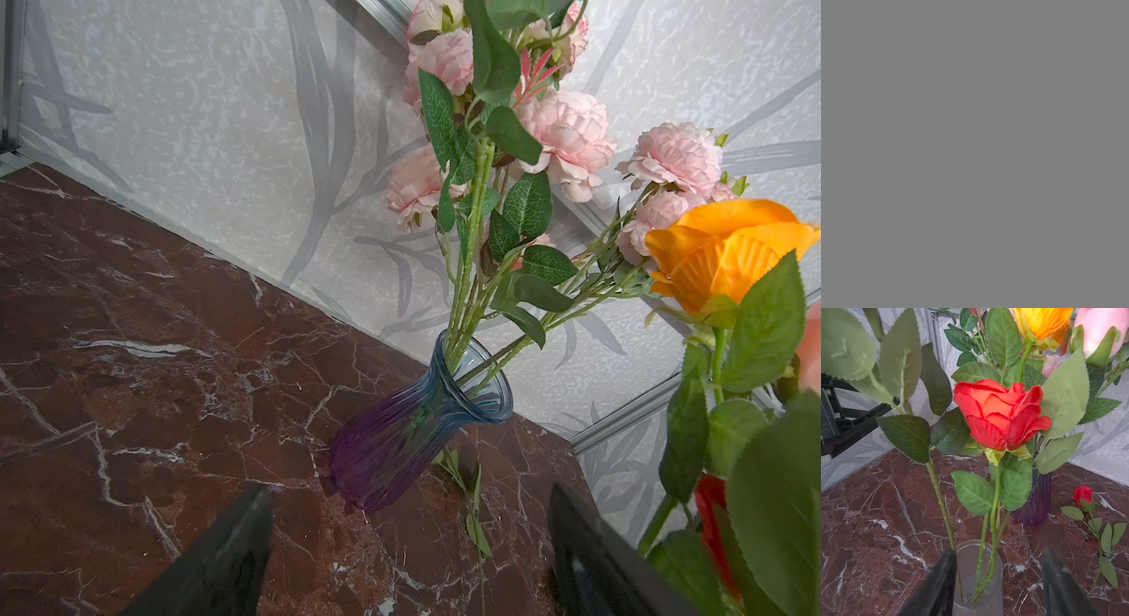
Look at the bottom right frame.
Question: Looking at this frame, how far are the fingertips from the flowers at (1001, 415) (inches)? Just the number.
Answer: 3.3

